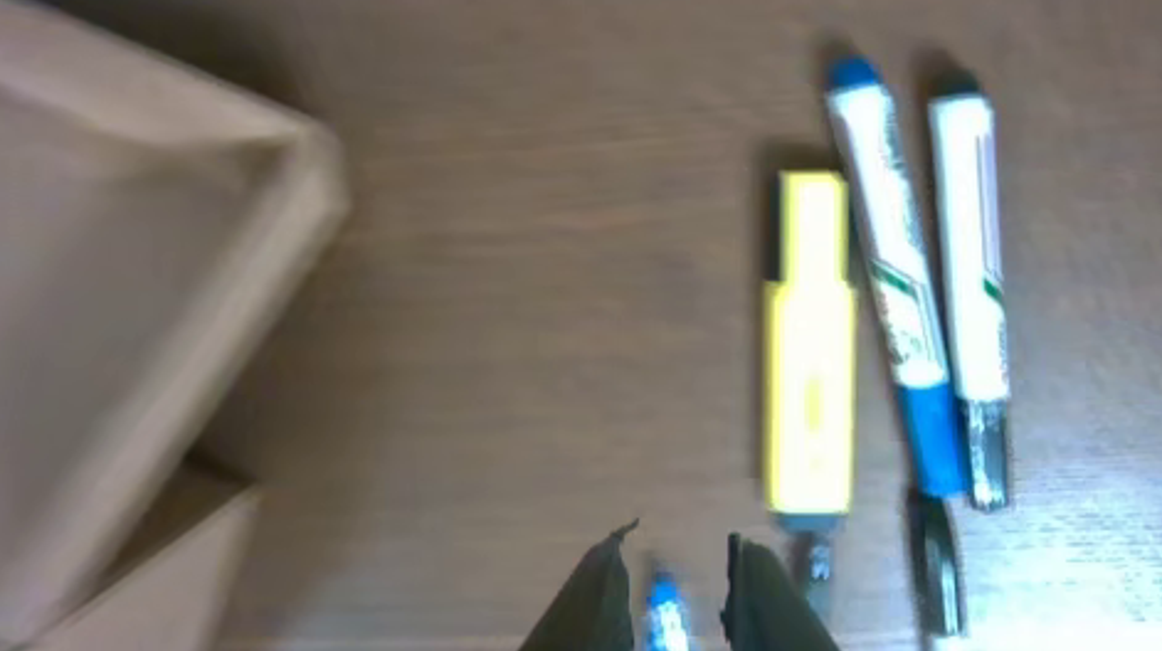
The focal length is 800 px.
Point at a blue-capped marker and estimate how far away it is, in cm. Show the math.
Location: (857, 94)
Opposite edges: (850, 61), (953, 497)
Size in the image = √((953 - 850)² + (497 - 61)²) = 448 px
Physical size ≈ 14.3 cm
Distance = focal length × physical size / size in the image = 800 × 14.3 / 448 = 25.5 cm
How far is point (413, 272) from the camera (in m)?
0.266
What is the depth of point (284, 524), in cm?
28.2
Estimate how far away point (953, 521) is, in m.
0.273
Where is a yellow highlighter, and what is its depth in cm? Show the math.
Location: (807, 467)
Opposite edges: (768, 393), (854, 393)
Size in the image = 854 - 768 = 86 px
Physical size ≈ 2.7 cm
Distance = focal length × physical size / size in the image = 800 × 2.7 / 86 = 25.1 cm
